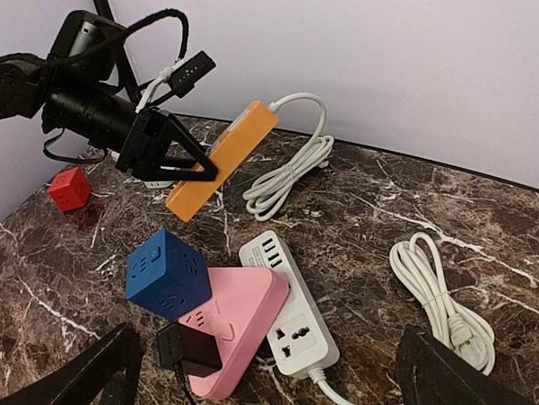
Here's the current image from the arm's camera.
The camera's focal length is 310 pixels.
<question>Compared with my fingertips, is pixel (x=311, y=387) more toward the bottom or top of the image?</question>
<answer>bottom</answer>
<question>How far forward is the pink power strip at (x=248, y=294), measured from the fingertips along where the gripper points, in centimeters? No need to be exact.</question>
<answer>13 centimeters</answer>
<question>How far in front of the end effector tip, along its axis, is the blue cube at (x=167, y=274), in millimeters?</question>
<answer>129 millimeters</answer>
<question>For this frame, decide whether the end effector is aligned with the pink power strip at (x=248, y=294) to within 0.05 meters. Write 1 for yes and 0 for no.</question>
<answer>0</answer>
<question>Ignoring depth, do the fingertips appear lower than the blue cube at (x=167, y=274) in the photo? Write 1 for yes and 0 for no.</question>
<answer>1</answer>
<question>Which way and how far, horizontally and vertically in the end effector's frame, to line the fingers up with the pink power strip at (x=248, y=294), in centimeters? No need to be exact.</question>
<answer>2 centimeters to the left, 11 centimeters down</answer>
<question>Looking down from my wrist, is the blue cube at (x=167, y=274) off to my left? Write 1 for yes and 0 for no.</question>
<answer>1</answer>
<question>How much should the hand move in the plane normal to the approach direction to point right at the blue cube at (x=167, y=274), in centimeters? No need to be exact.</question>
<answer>9 centimeters to the left, 8 centimeters down</answer>
